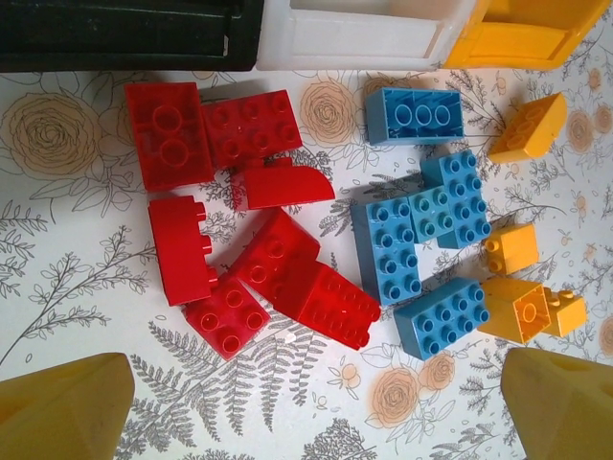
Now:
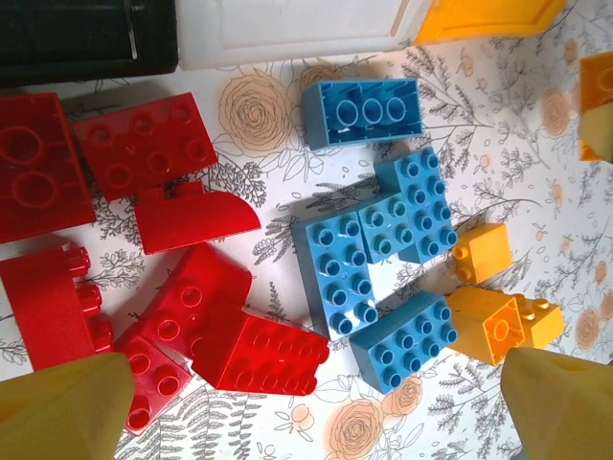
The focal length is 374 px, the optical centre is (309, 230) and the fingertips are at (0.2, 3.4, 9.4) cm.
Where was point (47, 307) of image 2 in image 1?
[179, 241]
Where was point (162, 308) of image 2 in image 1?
[252, 257]
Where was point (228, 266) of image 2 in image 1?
[302, 233]
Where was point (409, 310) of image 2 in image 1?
[447, 290]
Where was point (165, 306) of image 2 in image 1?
[255, 256]
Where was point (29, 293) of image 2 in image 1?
[167, 229]
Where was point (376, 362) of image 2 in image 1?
[418, 330]
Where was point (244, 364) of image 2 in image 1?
[319, 305]
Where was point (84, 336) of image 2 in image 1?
[203, 268]
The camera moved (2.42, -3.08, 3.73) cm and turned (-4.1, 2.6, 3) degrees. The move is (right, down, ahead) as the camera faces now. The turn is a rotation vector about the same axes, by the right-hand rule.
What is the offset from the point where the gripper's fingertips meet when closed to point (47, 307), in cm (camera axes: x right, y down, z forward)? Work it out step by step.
Match in image 1: (179, 241)
Lens distortion: small
With the camera's turn undone = (179, 241) rotated by (4.1, -2.6, -3) degrees = (160, 222)
Disparity in x = 160 − 47 = 113 px
Pixels from centre = 160 − 309 = -149 px
Depth = (focal length × move right − pixels from centre × move ahead) / disparity = (374 × 2.42 − (-149) × 3.73) / 113 = (905.08 − (-555.77)) / 113 = 1460.85 / 113 = 12.9 cm
Right of the camera ≈ -9.2 cm
Down from the camera ≈ 2.7 cm
Offset = (right, down, depth) − fingertips = (-9.2, 2.7, 12.9) − (0.2, 3.4, 9.4) = (-9.4, -0.7, 3.5) cm
Between the fingers? no
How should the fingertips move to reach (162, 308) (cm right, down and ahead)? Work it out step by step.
Match in image 1: (252, 257)
Lens distortion: small
With the camera's turn undone = (252, 257) rotated by (4.1, -2.6, -3) degrees = (235, 234)
Disparity in y = 234 − 308 = -74 px
Pixels from centre = 234 − 230 = 4 px
Depth = (focal length × move down − pixels from centre × move ahead) / disparity = (374 × (-3.08) − 4 × 3.73) / (-74) = (-1151.92 − 14.92) / (-74) = -1166.84 / (-74) = 15.8 cm
Right of the camera = (x − centre x) × depth / focal length = (162 − 309) × 15.8 / 374 = -6.2 cm
Down from the camera = (y − centre y) × depth / focal length = (308 − 230) × 15.8 / 374 = 3.3 cm
Offset = (right, down, depth) − fingertips = (-6.2, 3.3, 15.8) − (0.2, 3.4, 9.4) = (-6.4, -0.1, 6.4) cm
Between the fingers? no
